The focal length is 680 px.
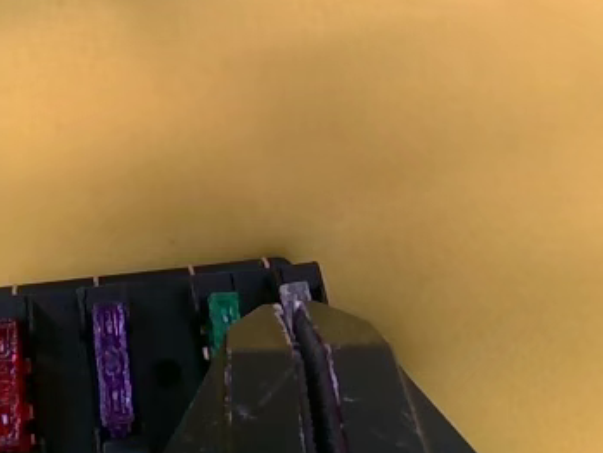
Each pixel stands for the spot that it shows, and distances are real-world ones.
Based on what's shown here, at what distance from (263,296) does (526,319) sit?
51 mm

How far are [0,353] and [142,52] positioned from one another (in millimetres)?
74

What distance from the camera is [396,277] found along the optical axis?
0.13 metres

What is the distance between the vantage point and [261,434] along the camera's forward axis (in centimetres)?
6.5

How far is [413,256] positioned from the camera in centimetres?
13.5

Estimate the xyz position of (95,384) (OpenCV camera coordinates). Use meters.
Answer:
(-0.032, 0.025, 0.104)

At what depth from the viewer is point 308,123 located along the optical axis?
0.468 feet

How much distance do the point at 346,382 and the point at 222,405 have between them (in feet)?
0.04

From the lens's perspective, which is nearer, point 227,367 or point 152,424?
point 227,367

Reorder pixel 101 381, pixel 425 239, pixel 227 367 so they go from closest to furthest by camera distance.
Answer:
pixel 227 367 < pixel 101 381 < pixel 425 239

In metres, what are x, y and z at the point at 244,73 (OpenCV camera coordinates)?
(-0.012, -0.032, 0.145)

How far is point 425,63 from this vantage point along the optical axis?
0.15 m

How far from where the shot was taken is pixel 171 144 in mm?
137

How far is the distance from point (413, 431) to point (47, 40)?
12.0 cm

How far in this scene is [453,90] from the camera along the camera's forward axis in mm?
150

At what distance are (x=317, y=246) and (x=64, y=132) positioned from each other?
57 mm

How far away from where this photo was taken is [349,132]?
14.3 centimetres

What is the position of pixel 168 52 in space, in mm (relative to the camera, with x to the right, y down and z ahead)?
(-29, -37, 146)

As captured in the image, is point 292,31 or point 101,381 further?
point 292,31

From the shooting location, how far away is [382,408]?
6.9cm

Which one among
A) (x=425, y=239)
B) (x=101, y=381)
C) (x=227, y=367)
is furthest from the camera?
(x=425, y=239)

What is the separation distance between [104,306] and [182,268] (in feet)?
0.05
